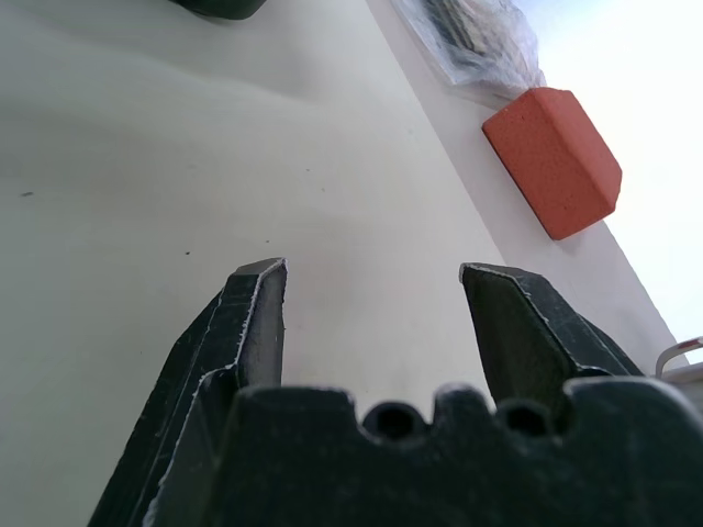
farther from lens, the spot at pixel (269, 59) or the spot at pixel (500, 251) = The spot at pixel (500, 251).
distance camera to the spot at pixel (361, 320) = 149 mm.
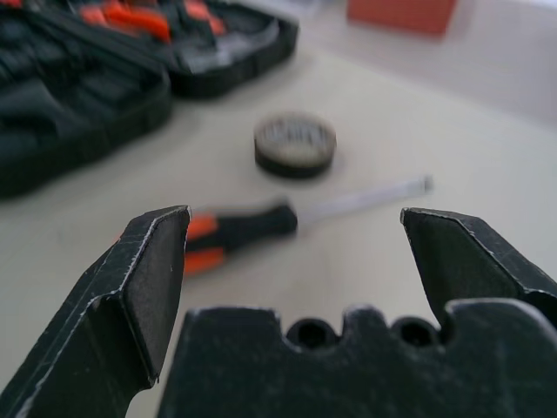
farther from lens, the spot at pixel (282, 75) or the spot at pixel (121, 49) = The spot at pixel (282, 75).
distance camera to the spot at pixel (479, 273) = 68 mm.
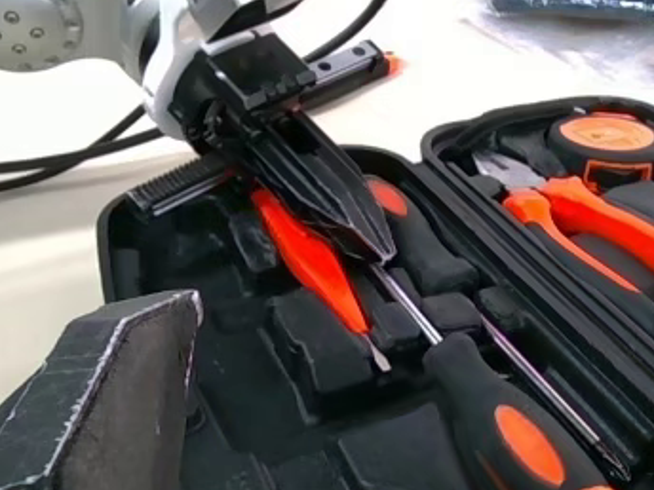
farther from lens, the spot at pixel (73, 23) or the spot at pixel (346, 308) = The spot at pixel (73, 23).
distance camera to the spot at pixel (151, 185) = 321 mm.
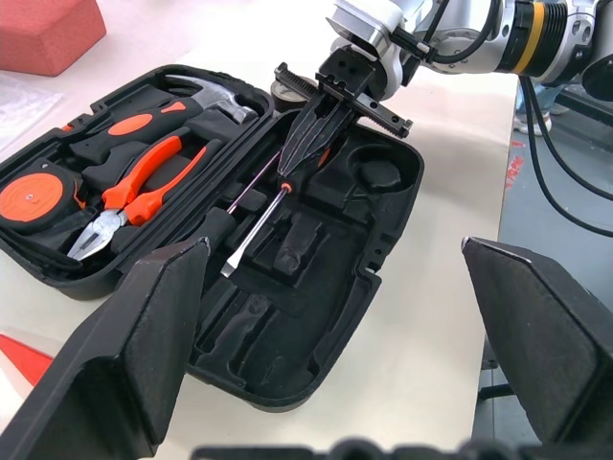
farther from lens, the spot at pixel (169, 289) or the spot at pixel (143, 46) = The spot at pixel (143, 46).
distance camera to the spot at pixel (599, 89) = 291 mm.
